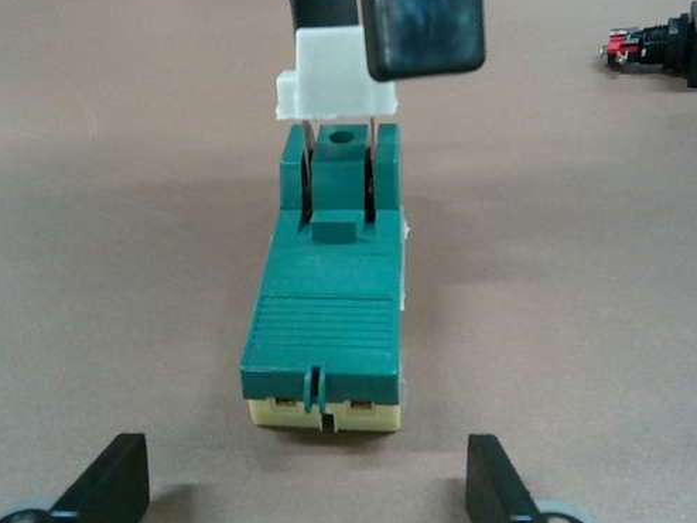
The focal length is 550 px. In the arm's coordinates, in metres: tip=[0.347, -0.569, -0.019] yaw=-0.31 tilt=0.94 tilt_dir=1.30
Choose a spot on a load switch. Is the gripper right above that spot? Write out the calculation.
Load switch: at (325, 297)
Going straight down, the gripper lands at: (306, 467)
Gap right in the picture: about 0.008 m
Gap up in the picture: about 0.033 m
Picture right, in the arm's axes = (cos(yaw), sin(yaw)) = (cos(-0.31), sin(-0.31)) = (0.952, -0.305)
Picture up, in the arm's axes = (-sin(yaw), cos(yaw)) = (0.305, 0.952)
Move = gap right * picture right + gap up * picture up = 0.008 * (0.952, -0.305) + 0.033 * (0.305, 0.952) = (0.018, 0.029) m
Goal = tip + move = (0.347, -0.569) + (0.018, 0.029) = (0.365, -0.540) m
Distance to move = sqrt(0.018^2 + 0.029^2) = 0.034 m
Lined up (within 0.02 m)? 0.034 >= 0.02, so no
